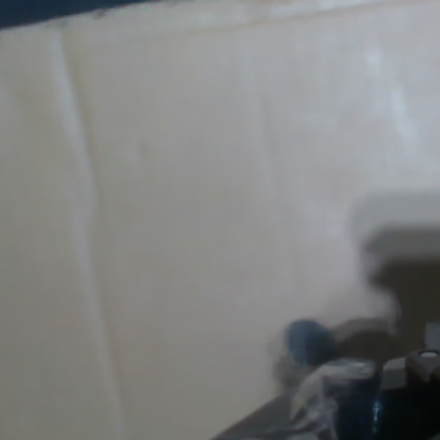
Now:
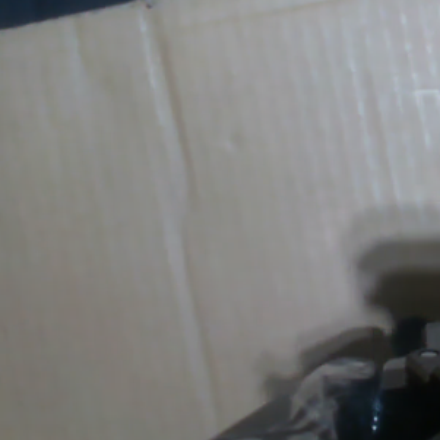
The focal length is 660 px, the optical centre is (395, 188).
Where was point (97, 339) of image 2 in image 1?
[8, 331]
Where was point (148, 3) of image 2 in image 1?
[61, 24]
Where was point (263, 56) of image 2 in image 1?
[166, 76]
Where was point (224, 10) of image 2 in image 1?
[130, 32]
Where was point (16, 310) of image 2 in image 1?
out of view
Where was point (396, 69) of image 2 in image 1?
[289, 92]
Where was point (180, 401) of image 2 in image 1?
[84, 389]
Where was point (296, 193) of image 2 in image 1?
[194, 203]
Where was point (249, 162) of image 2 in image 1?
[151, 173]
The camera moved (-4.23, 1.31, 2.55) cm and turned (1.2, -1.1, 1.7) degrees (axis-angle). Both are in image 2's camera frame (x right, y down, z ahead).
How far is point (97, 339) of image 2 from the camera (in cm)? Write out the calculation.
In image 1: (8, 331)
Lens distortion: small
Without the rotation = (8, 331) rotated by (-1.2, 1.1, -1.7) degrees = (28, 355)
Parallax in x = 28 − 97 = -69 px
Pixels from centre = 28 − 395 = -367 px
Depth = (focal length × move right − pixels from centre × move ahead) ÷ parallax = (660 × (-4.23) − (-367) × 2.55) ÷ (-69) = (-2791.8 − (-935.85)) ÷ (-69) = -1855.95 ÷ (-69) = 26.9 cm
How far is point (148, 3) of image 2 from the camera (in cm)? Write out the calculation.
In image 1: (61, 24)
Lens distortion: small
Without the rotation = (61, 24) rotated by (-1.2, 1.1, -1.7) degrees = (74, 50)
Parallax in x = 74 − 148 = -74 px
Pixels from centre = 74 − 395 = -321 px
Depth = (focal length × move right − pixels from centre × move ahead) ÷ parallax = (660 × (-4.23) − (-321) × 2.55) ÷ (-74) = (-2791.8 − (-818.55)) ÷ (-74) = -1973.25 ÷ (-74) = 26.7 cm
